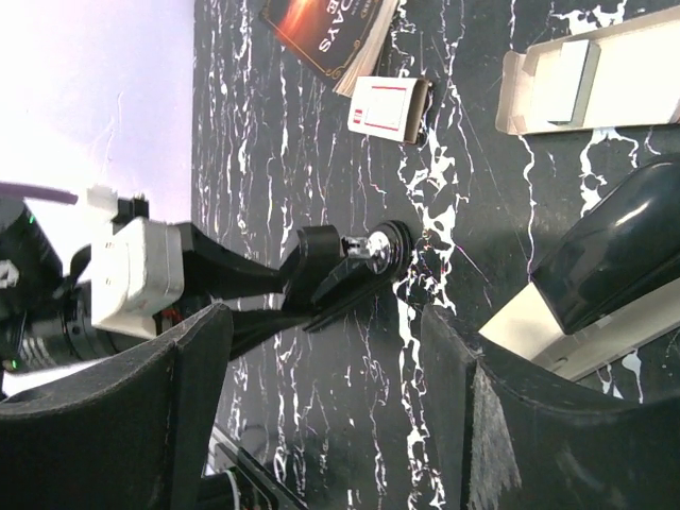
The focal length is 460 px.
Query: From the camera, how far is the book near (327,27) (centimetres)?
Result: 36.6 centimetres.
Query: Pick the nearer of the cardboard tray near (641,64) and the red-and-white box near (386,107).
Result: The cardboard tray.
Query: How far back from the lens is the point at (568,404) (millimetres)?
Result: 65 millimetres.
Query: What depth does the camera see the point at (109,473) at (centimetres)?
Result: 7.4 centimetres.
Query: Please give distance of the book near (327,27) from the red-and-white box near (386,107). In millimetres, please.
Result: 111 millimetres.
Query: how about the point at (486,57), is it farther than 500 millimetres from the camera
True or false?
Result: False.
